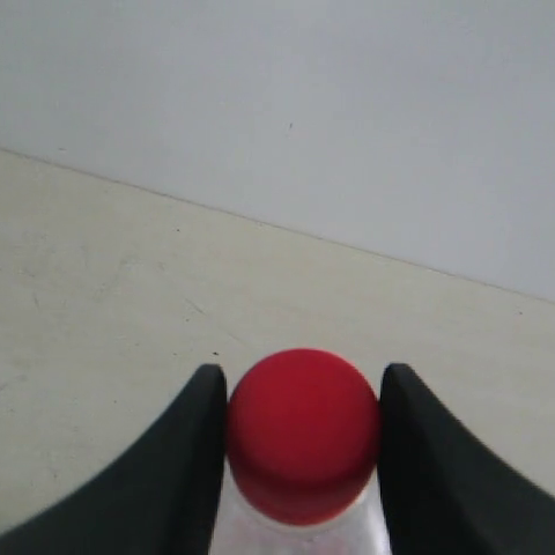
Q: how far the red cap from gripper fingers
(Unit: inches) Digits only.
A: 0.6
